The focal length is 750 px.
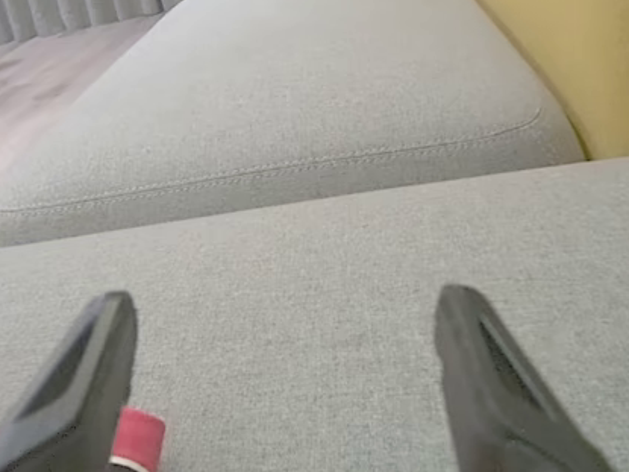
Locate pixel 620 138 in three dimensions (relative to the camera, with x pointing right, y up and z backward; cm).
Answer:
(24.0, 7.6, -60.0)

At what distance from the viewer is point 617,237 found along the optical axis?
33.7cm

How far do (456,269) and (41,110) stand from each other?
2.333 m

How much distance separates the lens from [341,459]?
0.785 ft

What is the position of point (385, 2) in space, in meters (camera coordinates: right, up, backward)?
(0.093, 0.308, -0.998)

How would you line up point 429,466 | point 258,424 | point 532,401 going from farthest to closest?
point 258,424 > point 429,466 > point 532,401

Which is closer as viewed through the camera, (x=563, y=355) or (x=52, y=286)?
(x=563, y=355)

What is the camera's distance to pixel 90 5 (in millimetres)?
3863

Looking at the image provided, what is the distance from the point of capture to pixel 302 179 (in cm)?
62.5

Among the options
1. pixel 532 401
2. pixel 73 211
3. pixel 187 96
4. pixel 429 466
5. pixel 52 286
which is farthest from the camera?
pixel 187 96

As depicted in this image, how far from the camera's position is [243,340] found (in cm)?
30.9

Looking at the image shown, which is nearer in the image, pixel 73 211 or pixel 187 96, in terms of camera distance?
pixel 73 211

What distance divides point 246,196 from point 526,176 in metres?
0.269

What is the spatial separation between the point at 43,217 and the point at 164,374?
0.408 metres

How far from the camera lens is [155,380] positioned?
0.294m

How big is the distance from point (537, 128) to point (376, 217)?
28.8 centimetres

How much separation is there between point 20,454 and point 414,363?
212mm

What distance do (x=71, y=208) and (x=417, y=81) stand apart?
33.1 centimetres

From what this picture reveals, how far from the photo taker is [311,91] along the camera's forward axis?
0.700m

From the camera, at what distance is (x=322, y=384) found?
27.4cm

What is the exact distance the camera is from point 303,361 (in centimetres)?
28.8

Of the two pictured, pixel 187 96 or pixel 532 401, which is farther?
pixel 187 96

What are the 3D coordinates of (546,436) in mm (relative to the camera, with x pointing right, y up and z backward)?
(24, -21, -78)
